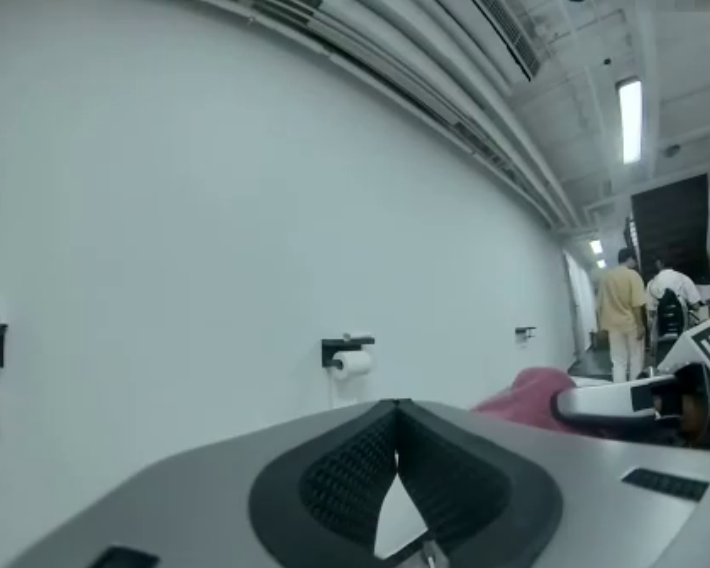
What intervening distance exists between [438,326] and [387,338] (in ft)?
1.144

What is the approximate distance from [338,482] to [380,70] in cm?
180.3

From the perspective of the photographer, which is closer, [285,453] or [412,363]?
[285,453]

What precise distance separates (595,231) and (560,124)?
2.603 metres

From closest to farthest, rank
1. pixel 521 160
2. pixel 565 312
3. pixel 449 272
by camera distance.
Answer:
pixel 449 272 → pixel 521 160 → pixel 565 312

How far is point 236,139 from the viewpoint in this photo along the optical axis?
82.9 cm

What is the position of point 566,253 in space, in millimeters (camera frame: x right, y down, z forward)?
(3684, -516, 3564)

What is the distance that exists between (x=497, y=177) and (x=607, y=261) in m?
3.416

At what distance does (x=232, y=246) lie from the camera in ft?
2.553

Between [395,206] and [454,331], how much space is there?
75.2 centimetres

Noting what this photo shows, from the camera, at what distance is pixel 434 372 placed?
1177mm

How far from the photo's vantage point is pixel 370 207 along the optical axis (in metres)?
1.139

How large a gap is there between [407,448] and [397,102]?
1737mm

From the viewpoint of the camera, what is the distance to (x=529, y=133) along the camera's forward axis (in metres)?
1.902

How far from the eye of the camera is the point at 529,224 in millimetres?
2595

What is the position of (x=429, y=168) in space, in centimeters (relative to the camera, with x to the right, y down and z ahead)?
(46.4, -74.1, 149.7)

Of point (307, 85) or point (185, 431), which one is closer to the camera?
point (185, 431)

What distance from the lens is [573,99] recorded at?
4.524 feet

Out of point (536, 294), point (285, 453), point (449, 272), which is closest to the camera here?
point (285, 453)

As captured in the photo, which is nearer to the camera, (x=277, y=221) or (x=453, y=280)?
(x=277, y=221)

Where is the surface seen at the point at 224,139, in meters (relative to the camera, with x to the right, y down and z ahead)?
(-0.477, -0.503, 0.803)

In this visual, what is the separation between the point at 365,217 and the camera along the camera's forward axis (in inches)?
43.62

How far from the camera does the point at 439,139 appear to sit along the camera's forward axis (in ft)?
5.513
